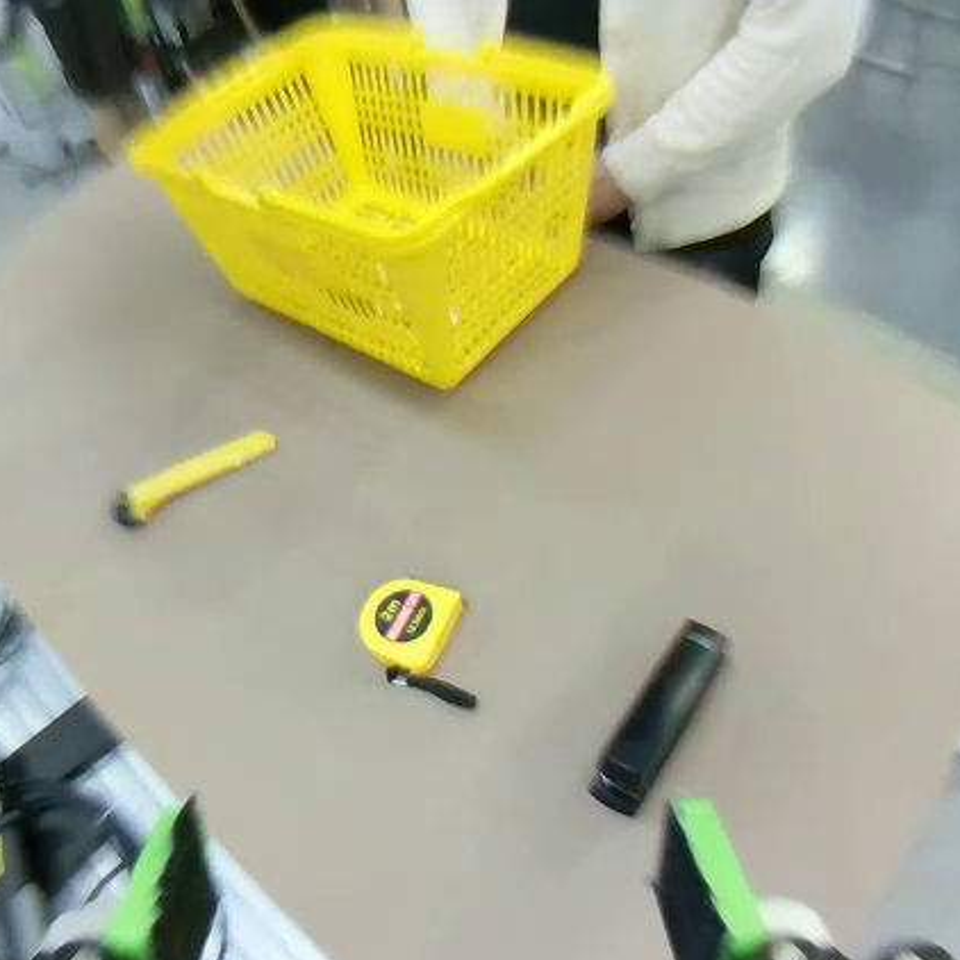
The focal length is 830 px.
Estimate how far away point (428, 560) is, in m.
0.576
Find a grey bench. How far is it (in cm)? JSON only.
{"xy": [790, 501], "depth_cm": 54.1}
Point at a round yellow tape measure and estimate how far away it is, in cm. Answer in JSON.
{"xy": [408, 624], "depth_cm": 53.0}
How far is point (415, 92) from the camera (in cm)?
67.5
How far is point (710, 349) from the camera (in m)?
0.622
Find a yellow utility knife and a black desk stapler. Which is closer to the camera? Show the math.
Yellow utility knife: pixel (194, 476), depth ≈ 64.9 cm
Black desk stapler: pixel (658, 717), depth ≈ 44.4 cm
Depths: 44.4 < 64.9
Closer to the camera: black desk stapler
